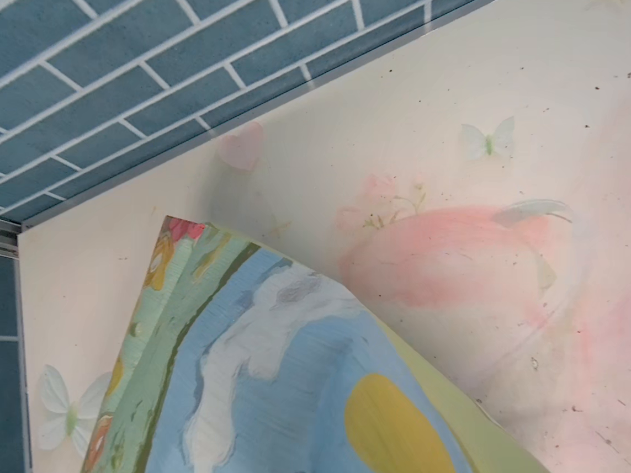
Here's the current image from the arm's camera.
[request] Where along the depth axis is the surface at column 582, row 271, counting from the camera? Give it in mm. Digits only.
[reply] 276
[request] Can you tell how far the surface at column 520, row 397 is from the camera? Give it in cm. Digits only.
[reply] 26.6
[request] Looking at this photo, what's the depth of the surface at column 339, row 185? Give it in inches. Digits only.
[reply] 13.8
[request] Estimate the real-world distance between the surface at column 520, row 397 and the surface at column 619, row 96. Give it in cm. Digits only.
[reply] 22.8
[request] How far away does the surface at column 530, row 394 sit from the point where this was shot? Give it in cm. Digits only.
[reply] 26.5
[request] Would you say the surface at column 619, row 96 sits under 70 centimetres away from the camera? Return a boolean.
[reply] True
